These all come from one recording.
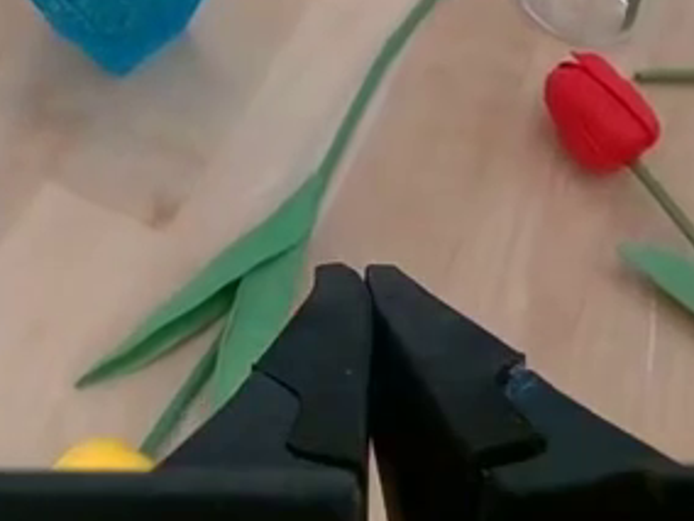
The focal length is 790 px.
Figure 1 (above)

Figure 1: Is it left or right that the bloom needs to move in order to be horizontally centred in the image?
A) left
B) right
A
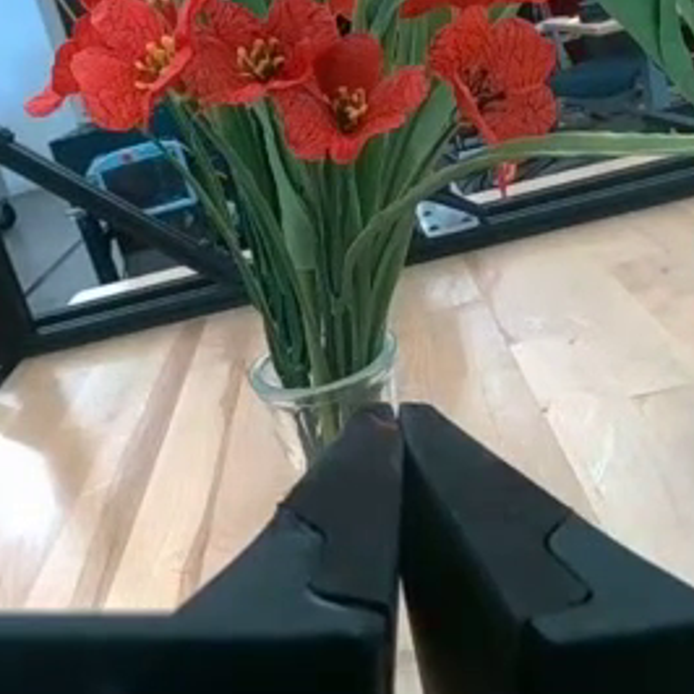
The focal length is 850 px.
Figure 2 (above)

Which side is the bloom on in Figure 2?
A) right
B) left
A
